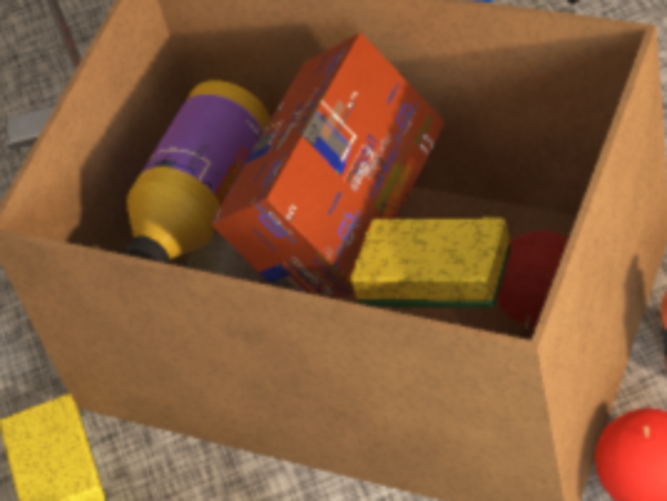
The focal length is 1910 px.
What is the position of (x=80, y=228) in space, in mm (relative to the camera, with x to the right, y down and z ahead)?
(-182, -16, 1375)

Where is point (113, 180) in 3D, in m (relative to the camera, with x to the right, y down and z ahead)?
(-0.163, -0.052, 1.408)

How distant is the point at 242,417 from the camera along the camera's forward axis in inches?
52.79

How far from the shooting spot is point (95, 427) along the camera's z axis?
141.8 centimetres

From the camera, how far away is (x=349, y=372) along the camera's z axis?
1232 mm

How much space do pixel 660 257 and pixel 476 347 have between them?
0.31m

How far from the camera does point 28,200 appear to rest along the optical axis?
4.254ft

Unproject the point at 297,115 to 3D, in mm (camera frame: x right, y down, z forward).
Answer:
(-25, -92, 1308)

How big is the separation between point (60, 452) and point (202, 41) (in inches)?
12.85

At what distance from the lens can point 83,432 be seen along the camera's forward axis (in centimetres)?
139.5

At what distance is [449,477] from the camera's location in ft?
4.26

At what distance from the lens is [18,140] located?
1594 millimetres

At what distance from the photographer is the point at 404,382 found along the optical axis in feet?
3.99

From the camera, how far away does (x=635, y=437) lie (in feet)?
4.14
